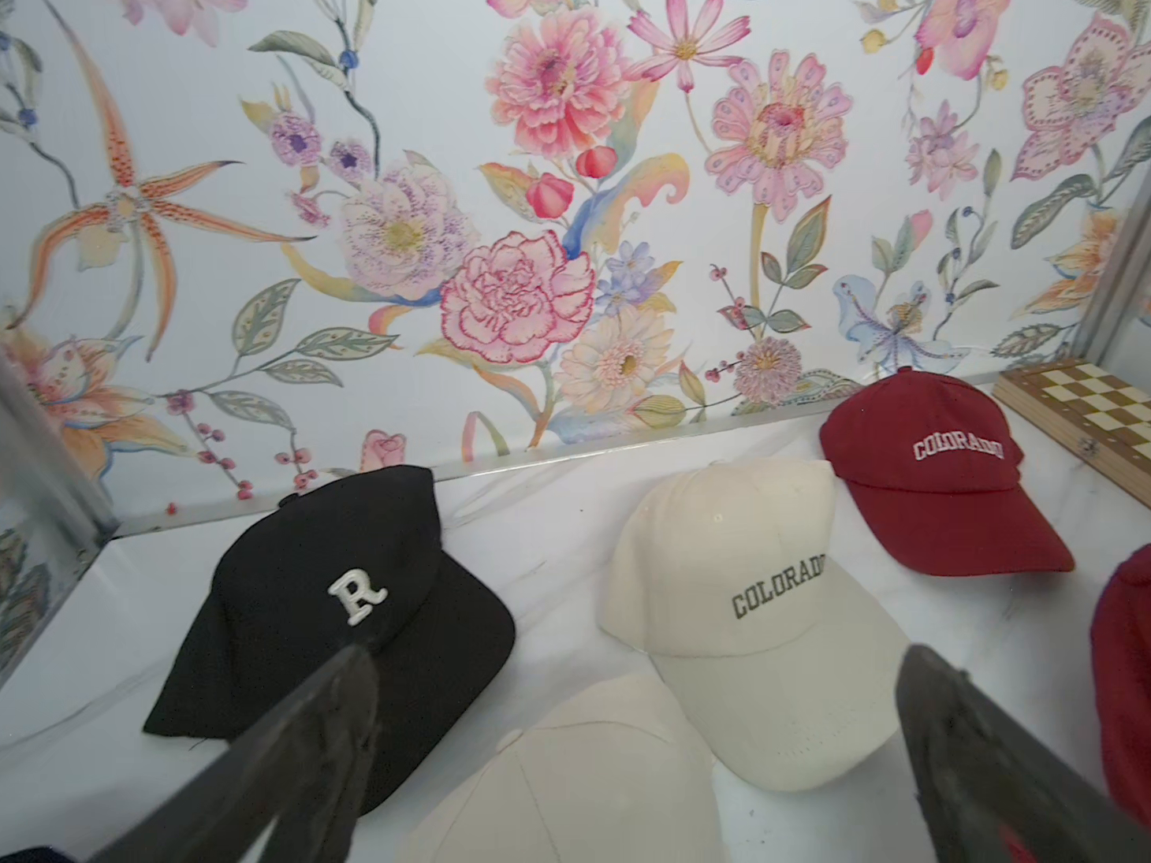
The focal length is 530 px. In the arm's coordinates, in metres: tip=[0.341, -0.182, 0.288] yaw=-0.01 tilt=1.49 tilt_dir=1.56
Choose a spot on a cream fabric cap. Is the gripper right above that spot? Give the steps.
Cream fabric cap: at (774, 648)
Where the gripper would land: below the image
Error right in the image: about 0.095 m
Error up in the image: about 0.171 m
Image right, in the arm's axes = (cos(yaw), sin(yaw)) = (cos(-0.01), sin(-0.01)) = (1.000, -0.010)
Image up, in the arm's axes = (-sin(yaw), cos(yaw)) = (0.010, 1.000)
Move = error right * image right + error up * image up = 0.095 * (1.000, -0.010) + 0.171 * (0.010, 1.000) = (0.097, 0.170) m
Goal = tip + move = (0.341, -0.182) + (0.097, 0.170) = (0.438, -0.012) m
Distance to move = sqrt(0.097^2 + 0.170^2) = 0.196 m
Lined up (within 0.02 m)? 0.196 >= 0.02, so no
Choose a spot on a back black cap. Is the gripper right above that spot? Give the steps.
Back black cap: at (338, 572)
Where the gripper would land: below the image
Error right in the image: about -0.209 m
Error up in the image: about 0.196 m
Image right, in the arm's axes = (cos(yaw), sin(yaw)) = (cos(-0.01), sin(-0.01)) = (1.000, -0.010)
Image up, in the arm's axes = (-sin(yaw), cos(yaw)) = (0.010, 1.000)
Move = error right * image right + error up * image up = -0.209 * (1.000, -0.010) + 0.196 * (0.010, 1.000) = (-0.207, 0.198) m
Goal = tip + move = (0.341, -0.182) + (-0.207, 0.198) = (0.134, 0.016) m
Distance to move = sqrt((-0.207)^2 + 0.198^2) = 0.286 m
Lined up (within 0.02 m)? 0.286 >= 0.02, so no
